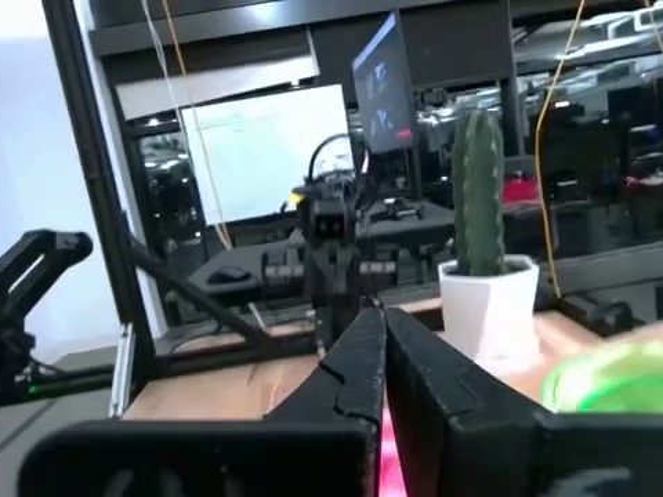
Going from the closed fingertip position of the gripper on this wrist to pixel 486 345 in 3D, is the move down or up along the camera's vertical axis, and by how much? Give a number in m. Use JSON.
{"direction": "down", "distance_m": 0.113}

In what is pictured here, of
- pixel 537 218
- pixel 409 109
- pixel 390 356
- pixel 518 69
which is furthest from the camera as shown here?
pixel 518 69

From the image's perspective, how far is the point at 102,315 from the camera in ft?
12.748

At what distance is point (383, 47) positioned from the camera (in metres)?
1.179

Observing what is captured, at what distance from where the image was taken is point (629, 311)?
0.698 meters

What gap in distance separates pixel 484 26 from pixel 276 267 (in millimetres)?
3762

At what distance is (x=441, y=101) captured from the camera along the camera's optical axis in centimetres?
371.4

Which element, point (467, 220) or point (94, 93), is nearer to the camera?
point (467, 220)

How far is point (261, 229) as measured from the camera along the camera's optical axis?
3.697m

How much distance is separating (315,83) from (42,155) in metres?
2.225

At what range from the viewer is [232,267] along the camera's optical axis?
4.007 feet

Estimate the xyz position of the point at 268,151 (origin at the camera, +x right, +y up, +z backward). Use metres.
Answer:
(-0.491, 0.767, -3.568)

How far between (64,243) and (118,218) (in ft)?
0.934

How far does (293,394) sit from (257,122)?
3.678 meters

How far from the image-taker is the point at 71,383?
809 millimetres

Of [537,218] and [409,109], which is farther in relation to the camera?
[537,218]

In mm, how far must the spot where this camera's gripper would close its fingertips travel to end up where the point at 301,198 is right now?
542

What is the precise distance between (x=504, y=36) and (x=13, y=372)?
396.3 cm

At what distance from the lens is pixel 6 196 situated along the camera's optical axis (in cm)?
329.8

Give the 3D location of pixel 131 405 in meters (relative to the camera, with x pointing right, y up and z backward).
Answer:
(-0.318, -0.250, -0.723)

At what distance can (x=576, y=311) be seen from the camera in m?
0.747

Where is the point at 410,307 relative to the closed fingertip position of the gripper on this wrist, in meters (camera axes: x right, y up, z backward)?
(0.148, -0.100, -0.802)

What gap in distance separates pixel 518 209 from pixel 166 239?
295.7 cm

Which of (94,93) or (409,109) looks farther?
(409,109)

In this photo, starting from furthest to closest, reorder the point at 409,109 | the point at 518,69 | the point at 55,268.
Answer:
the point at 518,69, the point at 409,109, the point at 55,268

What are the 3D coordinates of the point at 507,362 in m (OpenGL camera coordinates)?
(0.240, -0.155, -0.607)

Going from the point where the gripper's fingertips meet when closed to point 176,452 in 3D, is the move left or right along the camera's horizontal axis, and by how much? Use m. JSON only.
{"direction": "left", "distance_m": 0.025}
